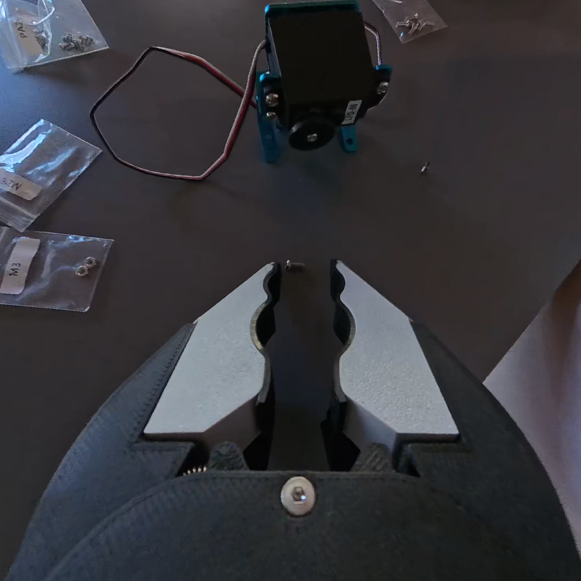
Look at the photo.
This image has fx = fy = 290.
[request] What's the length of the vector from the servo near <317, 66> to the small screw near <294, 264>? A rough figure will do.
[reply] 87 mm
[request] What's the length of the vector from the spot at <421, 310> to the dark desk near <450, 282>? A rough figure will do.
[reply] 24 mm
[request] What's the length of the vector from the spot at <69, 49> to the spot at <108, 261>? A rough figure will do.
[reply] 149 mm
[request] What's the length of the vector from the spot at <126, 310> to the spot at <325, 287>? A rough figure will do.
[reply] 99 mm
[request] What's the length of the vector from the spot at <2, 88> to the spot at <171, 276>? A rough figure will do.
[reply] 162 mm
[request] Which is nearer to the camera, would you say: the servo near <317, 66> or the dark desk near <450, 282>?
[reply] the servo
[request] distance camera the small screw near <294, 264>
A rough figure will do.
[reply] 156 mm
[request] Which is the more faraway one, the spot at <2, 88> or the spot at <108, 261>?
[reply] the spot at <2, 88>
